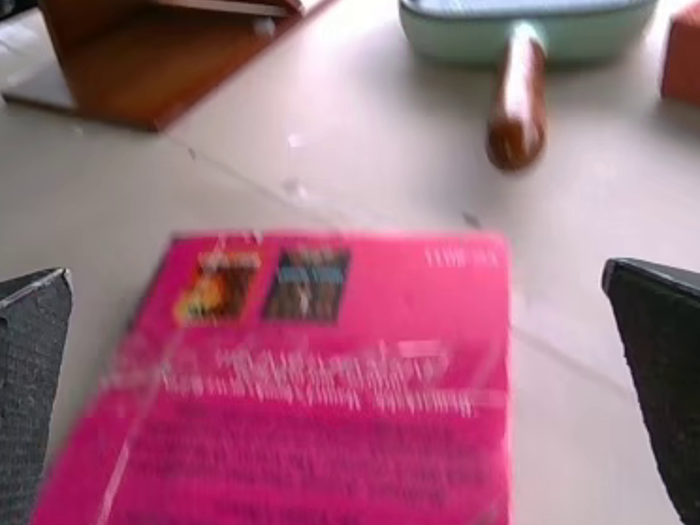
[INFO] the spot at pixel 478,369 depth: 24.3 centimeters.
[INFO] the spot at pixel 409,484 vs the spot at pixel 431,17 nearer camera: The spot at pixel 409,484.
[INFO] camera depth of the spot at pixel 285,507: 21.2 centimeters.
